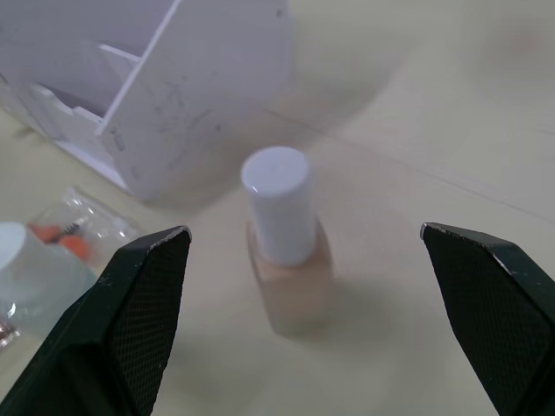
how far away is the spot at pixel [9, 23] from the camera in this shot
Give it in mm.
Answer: ~226 millimetres
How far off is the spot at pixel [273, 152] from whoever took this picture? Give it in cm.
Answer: ~12.0 centimetres
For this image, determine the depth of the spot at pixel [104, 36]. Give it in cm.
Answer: ~27.7 centimetres
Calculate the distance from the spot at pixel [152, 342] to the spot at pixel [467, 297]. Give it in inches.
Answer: ~2.8 inches
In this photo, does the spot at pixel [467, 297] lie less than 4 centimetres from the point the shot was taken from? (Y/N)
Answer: N
